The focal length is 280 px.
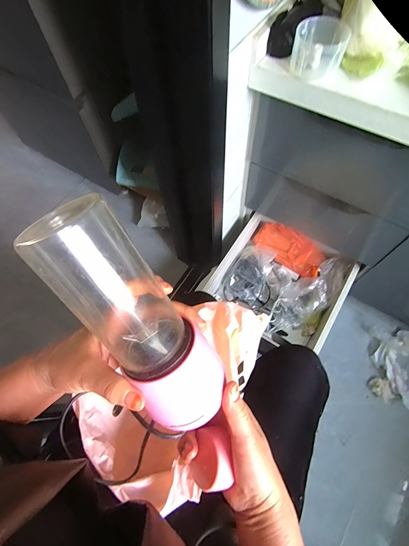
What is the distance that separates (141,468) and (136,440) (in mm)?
36

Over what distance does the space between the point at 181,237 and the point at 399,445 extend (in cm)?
97.7

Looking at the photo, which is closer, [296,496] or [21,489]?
[21,489]

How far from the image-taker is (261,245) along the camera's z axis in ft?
3.33

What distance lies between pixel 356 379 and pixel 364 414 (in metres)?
0.11

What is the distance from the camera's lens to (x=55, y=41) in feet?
2.73

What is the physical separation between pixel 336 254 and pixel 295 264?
0.450 ft

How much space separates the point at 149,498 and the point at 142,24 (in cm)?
114.5

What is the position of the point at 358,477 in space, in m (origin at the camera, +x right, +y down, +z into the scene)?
(0.463, 0.615, 0.848)

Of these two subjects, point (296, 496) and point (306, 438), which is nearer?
point (296, 496)

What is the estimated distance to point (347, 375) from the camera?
984 mm

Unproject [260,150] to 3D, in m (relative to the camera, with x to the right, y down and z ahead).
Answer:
(0.168, -0.368, 0.848)

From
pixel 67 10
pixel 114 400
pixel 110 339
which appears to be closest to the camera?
pixel 114 400

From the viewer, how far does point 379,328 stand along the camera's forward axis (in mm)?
1006

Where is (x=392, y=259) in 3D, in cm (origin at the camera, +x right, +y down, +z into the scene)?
(72.0, -5.3, 108.0)

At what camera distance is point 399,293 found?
1.08m

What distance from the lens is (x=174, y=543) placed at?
191 millimetres

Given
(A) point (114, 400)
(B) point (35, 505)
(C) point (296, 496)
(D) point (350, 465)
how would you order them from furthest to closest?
(D) point (350, 465)
(C) point (296, 496)
(A) point (114, 400)
(B) point (35, 505)

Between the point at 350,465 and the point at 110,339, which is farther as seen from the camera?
the point at 350,465

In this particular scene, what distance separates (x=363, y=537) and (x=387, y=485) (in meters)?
0.15

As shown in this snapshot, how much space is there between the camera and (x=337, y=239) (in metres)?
0.96

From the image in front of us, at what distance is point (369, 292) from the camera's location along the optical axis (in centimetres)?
115.0

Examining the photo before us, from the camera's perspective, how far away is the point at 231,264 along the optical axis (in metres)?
0.99
